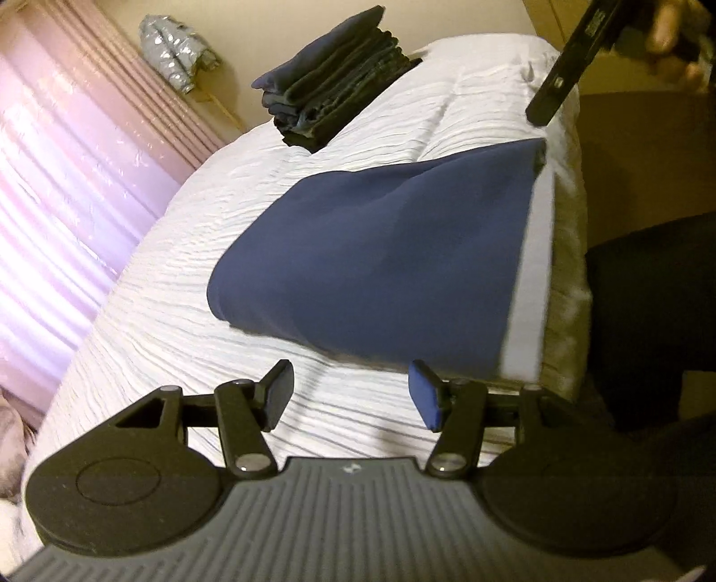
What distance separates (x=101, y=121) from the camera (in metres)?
1.357

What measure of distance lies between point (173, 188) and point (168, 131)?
1.243 feet

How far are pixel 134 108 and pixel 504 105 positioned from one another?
6.913 feet

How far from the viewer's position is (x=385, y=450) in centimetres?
19.4

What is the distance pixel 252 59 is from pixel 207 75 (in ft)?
1.290

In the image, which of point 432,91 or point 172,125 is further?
point 172,125

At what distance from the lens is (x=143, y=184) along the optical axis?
1645 mm

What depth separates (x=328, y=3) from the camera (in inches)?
51.42

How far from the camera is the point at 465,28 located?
4.024 feet

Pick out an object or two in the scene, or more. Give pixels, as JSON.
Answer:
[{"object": "folded navy garment", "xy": [385, 264]}, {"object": "white ribbed bed cover", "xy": [188, 278]}]

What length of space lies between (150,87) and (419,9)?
5.426 ft

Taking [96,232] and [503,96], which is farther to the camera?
[96,232]

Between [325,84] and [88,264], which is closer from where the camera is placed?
[325,84]

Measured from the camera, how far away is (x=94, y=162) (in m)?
1.380

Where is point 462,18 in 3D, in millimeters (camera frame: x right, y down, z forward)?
(525, -1352, 1186)

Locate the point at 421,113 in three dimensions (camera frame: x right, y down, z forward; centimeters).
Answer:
(10.6, -28.9, 48.3)

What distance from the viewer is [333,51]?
0.647 meters

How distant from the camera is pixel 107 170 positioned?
145.1 cm
